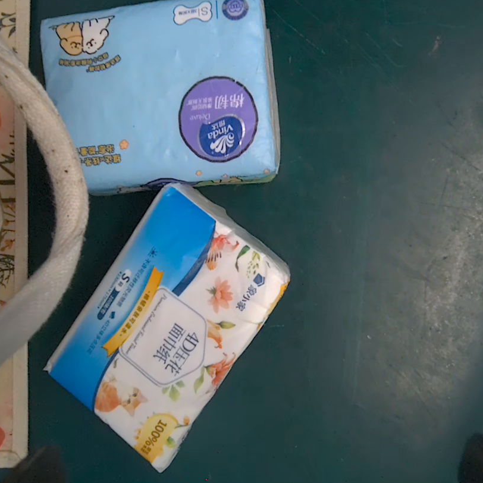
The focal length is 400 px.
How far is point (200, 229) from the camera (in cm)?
21.7
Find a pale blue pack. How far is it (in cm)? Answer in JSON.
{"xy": [160, 74], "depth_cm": 23.3}
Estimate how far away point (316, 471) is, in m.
0.284
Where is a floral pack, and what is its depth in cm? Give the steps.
Location: (188, 294)
Endpoints: (102, 420), (234, 223)
Apparent size = sqrt((234 - 102)**2 + (420 - 223)**2) = 237 px
Real size ~ 12.4 cm
Depth = focal length * real size / apparent size = 400 * 12.4 / 237 = 20.9 cm
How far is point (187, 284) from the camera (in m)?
0.215
